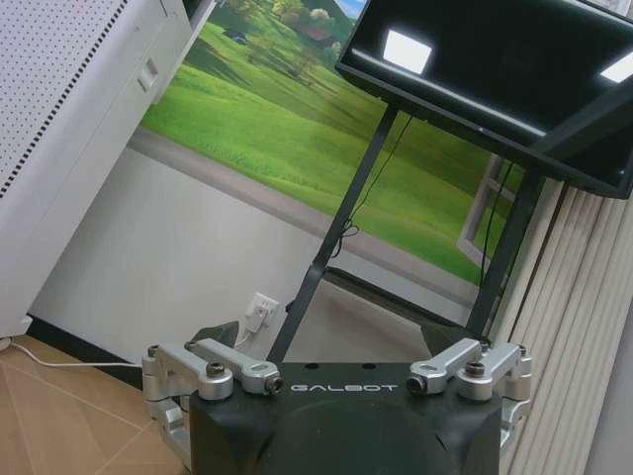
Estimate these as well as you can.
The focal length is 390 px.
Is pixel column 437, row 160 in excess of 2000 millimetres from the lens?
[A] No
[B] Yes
A

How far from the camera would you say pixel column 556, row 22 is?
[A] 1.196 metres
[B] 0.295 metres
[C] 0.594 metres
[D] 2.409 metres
A

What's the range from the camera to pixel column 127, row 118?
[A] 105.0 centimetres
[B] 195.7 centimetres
A

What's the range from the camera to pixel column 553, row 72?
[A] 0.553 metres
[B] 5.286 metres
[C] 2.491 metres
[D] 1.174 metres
D

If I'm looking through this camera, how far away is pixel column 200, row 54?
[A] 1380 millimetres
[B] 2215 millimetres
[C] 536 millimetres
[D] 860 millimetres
A

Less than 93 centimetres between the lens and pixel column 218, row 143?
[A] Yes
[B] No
B

